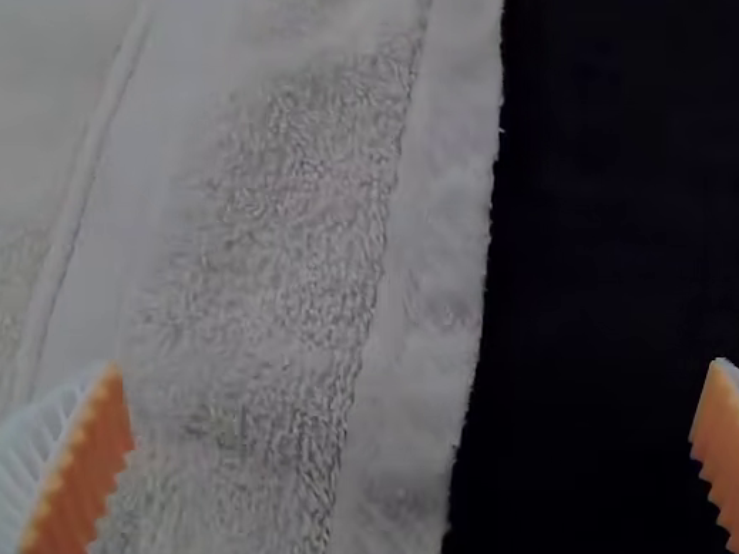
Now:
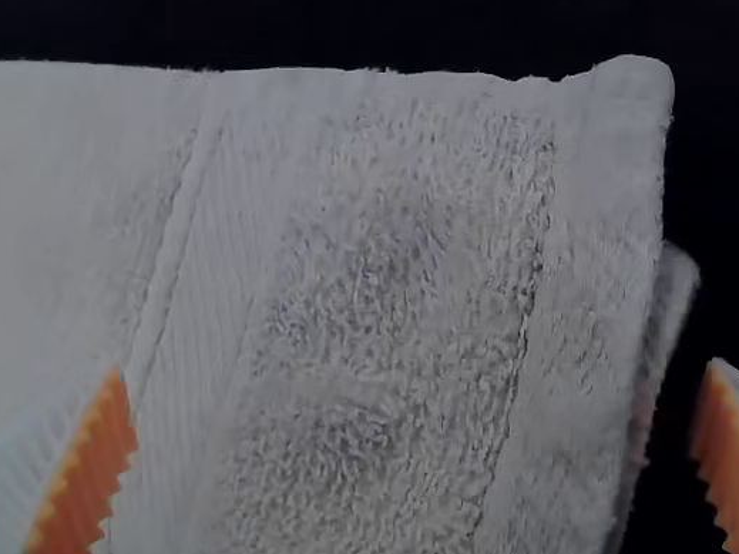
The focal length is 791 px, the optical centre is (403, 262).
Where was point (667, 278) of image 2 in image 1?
moved
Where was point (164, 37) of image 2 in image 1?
out of view
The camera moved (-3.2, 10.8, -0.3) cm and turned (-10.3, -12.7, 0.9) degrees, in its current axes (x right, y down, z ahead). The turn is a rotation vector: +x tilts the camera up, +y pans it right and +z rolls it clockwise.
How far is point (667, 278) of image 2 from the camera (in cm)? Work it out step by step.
Match in image 1: it moved, so can't triangulate
Depth ~ 9.9 cm
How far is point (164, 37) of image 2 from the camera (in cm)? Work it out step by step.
Match in image 1: out of view, so can't triangulate
Depth ~ 17.7 cm
